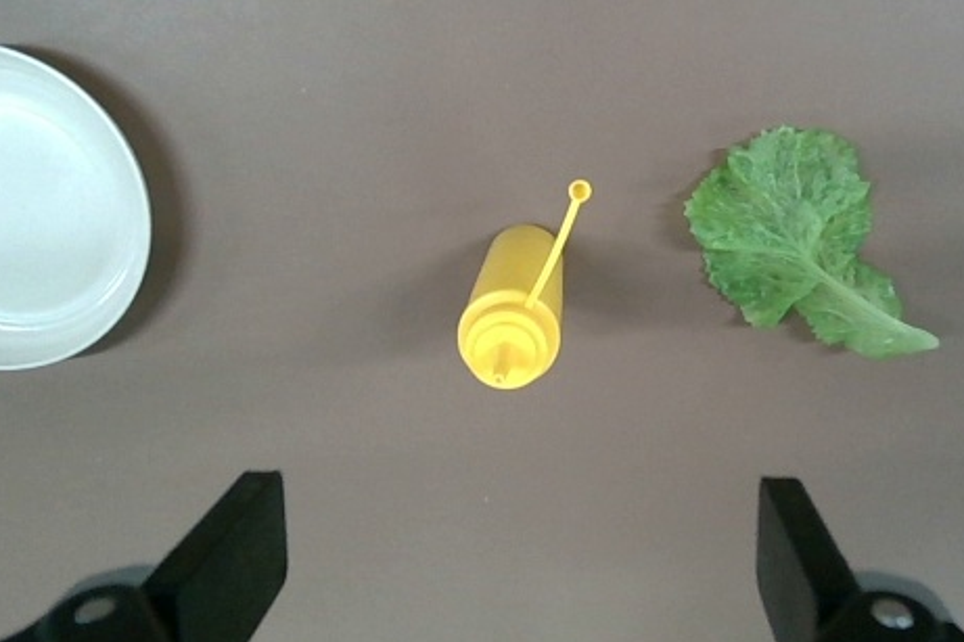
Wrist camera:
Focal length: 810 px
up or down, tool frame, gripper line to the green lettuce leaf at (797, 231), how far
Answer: 0.4 cm up
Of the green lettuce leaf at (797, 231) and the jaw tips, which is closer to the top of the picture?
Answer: The green lettuce leaf at (797, 231)
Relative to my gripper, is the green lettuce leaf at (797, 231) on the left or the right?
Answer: Right
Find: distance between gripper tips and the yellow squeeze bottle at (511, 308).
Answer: 20.5 cm
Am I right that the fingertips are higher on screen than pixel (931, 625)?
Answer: Yes
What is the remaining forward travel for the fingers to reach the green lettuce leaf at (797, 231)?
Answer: 32.6 cm
